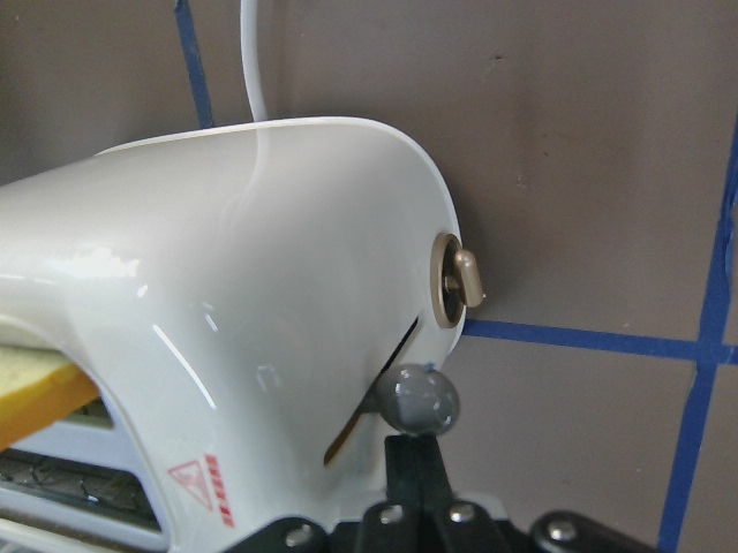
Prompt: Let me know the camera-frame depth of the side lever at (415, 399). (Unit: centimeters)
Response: Around 15.9 centimeters.

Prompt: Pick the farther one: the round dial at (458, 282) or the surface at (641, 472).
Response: The surface at (641, 472).

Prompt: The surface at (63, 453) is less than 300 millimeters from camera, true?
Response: Yes.

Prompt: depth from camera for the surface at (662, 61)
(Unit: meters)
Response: Around 0.196 meters.

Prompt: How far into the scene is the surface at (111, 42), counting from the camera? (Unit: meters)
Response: Around 0.283 meters.

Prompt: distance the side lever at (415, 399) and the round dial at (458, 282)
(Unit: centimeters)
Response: Around 7.0 centimeters.

